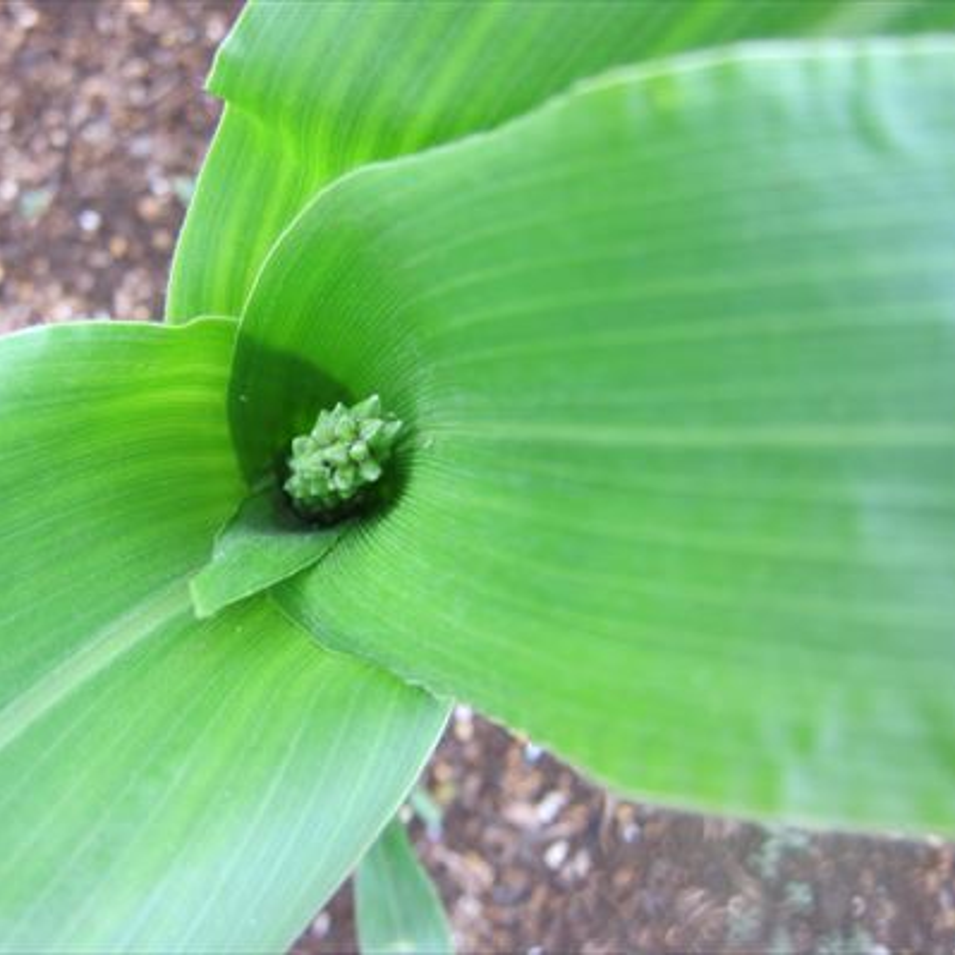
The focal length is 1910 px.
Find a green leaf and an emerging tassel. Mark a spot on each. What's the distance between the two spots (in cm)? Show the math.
Green leaf: at (257, 554), depth ≈ 25.1 cm
Emerging tassel: at (341, 460), depth ≈ 25.2 cm
Gap across the image ≈ 1.6 cm
Depth gap = 25.2 - 25.1 = 0.1 cm
Straight-line distance = √(gap across the image² + depth gap²) = √(1.6² + 0.1²) = 1.6 cm
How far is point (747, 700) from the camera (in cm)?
19.4
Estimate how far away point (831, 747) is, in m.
0.190
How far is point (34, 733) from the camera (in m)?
0.238
